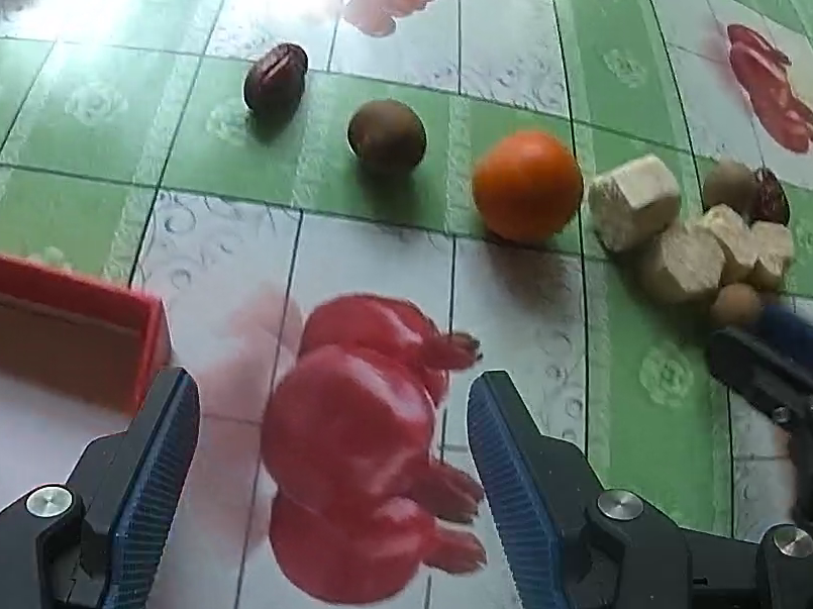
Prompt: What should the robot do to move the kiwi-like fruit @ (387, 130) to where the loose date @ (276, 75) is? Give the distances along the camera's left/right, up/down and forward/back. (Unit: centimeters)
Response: left 3.6, then up 2.2, then forward 1.4

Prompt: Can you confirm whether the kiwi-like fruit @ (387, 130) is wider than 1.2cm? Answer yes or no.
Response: Yes.

